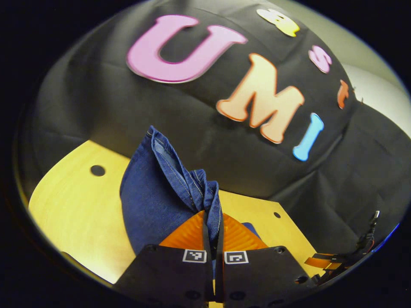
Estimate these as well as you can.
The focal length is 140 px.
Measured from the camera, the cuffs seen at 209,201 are 13.5cm away.
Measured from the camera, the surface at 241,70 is 32.9cm away.
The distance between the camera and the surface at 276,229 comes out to 45.1cm.
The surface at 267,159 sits 50.2cm from the camera.
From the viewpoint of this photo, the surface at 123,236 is 21.2cm away.
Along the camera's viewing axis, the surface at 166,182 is 15.9cm out.
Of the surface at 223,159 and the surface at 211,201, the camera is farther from the surface at 223,159.
